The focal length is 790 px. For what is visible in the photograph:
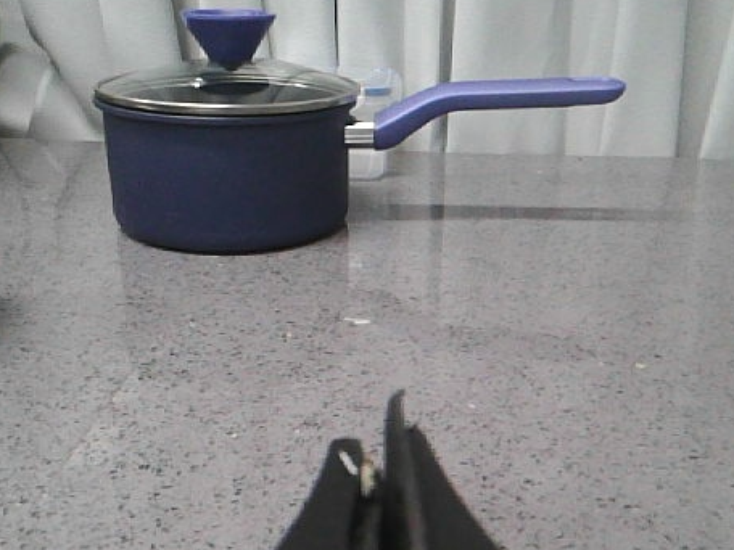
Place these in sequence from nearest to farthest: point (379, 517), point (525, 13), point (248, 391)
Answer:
point (379, 517) < point (248, 391) < point (525, 13)

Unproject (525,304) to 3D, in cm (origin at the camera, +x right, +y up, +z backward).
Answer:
(8.2, -1.5, -40.6)

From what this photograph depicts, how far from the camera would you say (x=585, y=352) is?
1.167 feet

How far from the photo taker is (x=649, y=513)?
0.253 meters

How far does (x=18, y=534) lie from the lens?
24.5 cm

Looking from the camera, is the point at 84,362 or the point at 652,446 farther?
the point at 84,362

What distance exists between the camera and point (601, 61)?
68.6cm

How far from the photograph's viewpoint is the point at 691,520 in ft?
0.818

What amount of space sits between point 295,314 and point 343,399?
0.086 meters

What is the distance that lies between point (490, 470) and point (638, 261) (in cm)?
23.8

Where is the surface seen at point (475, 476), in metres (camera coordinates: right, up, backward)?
(0.037, -0.069, -0.270)

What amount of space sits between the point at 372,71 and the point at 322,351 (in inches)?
15.76

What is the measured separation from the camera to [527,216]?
548 millimetres

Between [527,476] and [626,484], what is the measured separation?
33 mm

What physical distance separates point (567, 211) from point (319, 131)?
20.2 centimetres

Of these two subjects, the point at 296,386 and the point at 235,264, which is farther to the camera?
the point at 235,264

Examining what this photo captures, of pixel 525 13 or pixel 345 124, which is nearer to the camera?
pixel 345 124

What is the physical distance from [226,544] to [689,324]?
25.4cm

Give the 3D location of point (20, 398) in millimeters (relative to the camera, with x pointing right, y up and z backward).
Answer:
(-139, -50, -321)

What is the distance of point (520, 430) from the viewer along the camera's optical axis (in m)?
0.297

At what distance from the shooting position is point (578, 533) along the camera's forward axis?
244mm

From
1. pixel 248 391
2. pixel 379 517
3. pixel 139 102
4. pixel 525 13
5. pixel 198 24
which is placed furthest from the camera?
pixel 525 13

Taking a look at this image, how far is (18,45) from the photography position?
76.3 cm
